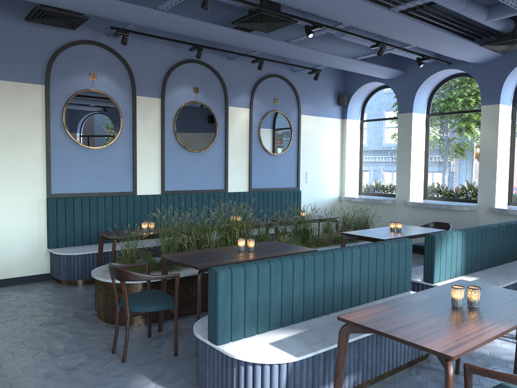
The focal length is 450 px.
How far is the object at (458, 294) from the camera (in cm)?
280.8
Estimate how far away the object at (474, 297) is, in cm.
280.2
